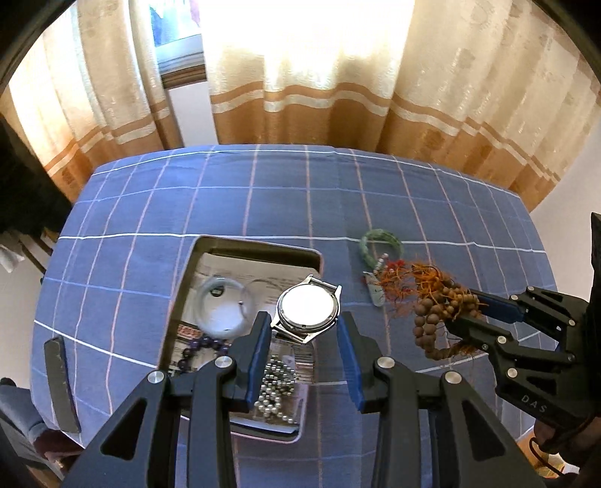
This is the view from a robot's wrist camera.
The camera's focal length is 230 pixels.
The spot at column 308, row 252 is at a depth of 25.3 cm.
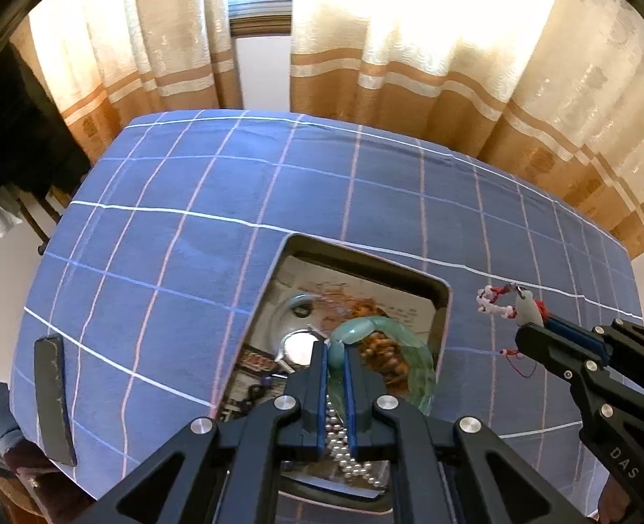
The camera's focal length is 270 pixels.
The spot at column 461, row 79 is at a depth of 54.0 cm.
